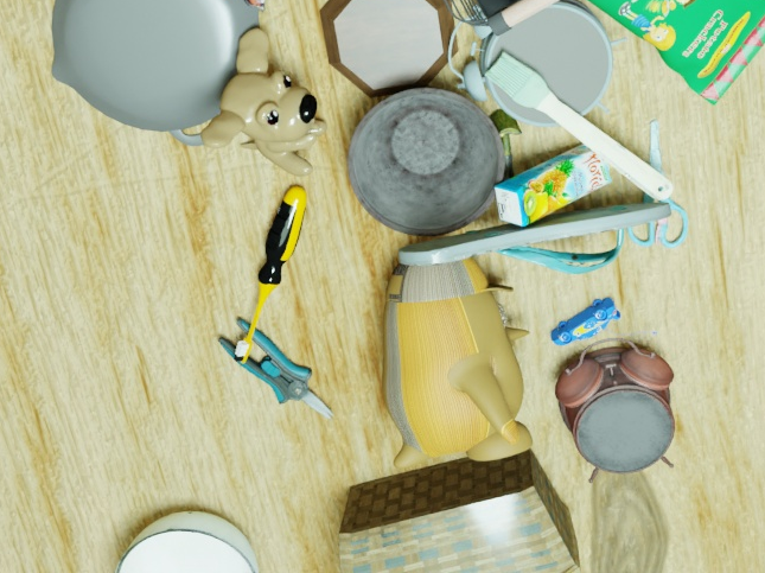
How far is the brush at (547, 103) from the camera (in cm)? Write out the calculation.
Edge pixels: (494, 61), (666, 200)
Real size parallel to the image plane ~ 20.5 cm
Size in the image = sqrt((666 - 494)**2 + (200 - 61)**2) = 221 px
Focal length ~ 1090 px
Depth = focal length * real size / size in the image = 1090 * 20.5 / 221 = 101.1 cm
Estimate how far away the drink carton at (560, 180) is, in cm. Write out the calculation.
Edge pixels: (499, 218), (609, 165)
Real size parallel to the image plane ~ 11.5 cm
Size in the image = sqrt((609 - 499)**2 + (218 - 165)**2) = 122 px
Depth = focal length * real size / size in the image = 1090 * 11.5 / 122 = 102.7 cm
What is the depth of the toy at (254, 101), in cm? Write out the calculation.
Edge pixels: (257, 27), (218, 146)
Real size parallel to the image plane ~ 11.7 cm
Size in the image = sqrt((257 - 218)**2 + (146 - 27)**2) = 125 px
Depth = focal length * real size / size in the image = 1090 * 11.7 / 125 = 102.0 cm
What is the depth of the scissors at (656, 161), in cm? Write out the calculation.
Edge pixels: (658, 122), (634, 243)
Real size parallel to the image plane ~ 12.2 cm
Size in the image = sqrt((658 - 634)**2 + (243 - 122)**2) = 123 px
Depth = focal length * real size / size in the image = 1090 * 12.2 / 123 = 108.1 cm
